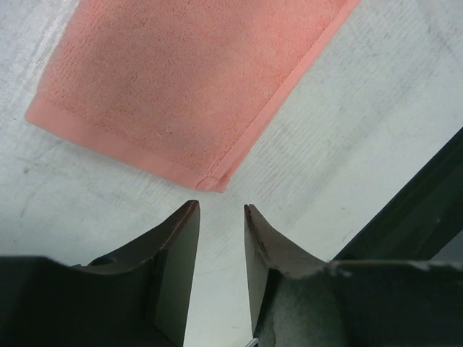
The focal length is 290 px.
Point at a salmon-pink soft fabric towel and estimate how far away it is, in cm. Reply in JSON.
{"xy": [169, 87], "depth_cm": 17.0}
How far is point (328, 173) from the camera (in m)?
0.236
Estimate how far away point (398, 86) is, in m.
0.218
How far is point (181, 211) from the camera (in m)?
0.125
